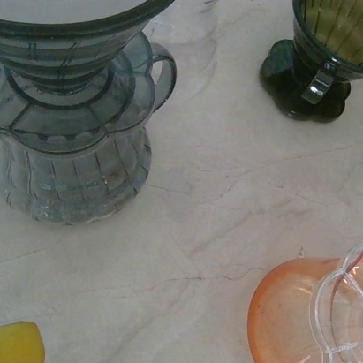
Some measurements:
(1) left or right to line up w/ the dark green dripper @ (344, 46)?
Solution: right
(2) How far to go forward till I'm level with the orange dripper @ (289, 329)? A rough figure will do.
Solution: ~13 cm
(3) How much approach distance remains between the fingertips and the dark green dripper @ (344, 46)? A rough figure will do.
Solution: ~29 cm
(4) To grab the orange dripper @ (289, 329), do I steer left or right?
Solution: right
